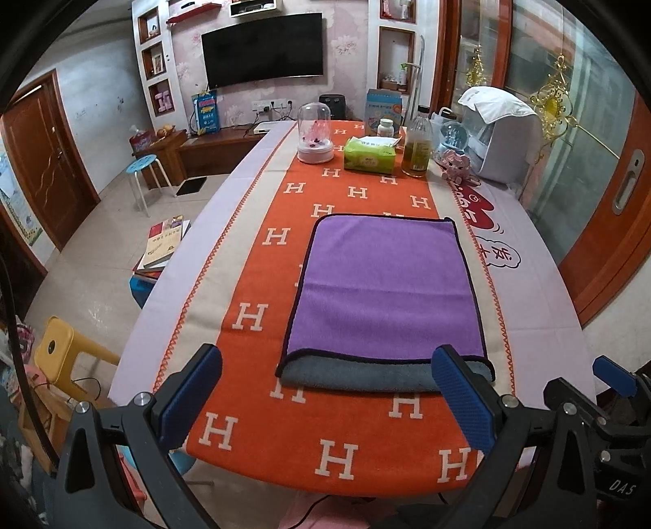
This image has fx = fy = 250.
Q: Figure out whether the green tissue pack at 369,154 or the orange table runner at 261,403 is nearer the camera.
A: orange table runner
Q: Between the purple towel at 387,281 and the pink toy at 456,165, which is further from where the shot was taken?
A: pink toy
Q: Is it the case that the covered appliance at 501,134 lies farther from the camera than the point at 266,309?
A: Yep.
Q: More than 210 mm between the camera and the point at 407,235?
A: Yep.
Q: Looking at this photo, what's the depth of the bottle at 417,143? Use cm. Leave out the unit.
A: 53.8
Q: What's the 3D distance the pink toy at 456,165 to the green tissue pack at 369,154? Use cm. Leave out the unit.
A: 25.2
